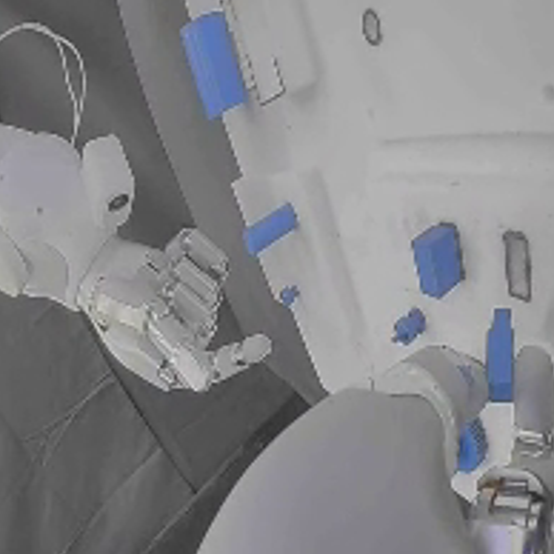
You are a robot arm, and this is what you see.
1. So how far is point (455, 189) from point (112, 324) (centimetres)? Answer in a sentence.
The estimated distance from point (112, 324) to point (455, 189) is 26.7 cm.
2. Quick one: depth of point (187, 109) (centimetres)? Answer in a sentence.
The distance between the lens and point (187, 109) is 51.7 cm.
3. Can you estimate how far point (306, 49) is from point (518, 272) (centimetres)? Answer in a sentence.
The estimated distance from point (306, 49) to point (518, 272) is 15.5 cm.
4. How far away from the viewer does point (306, 49) sit (centimetres)? Answer in a sentence.
The z-distance from the camera to point (306, 49) is 21.8 cm.
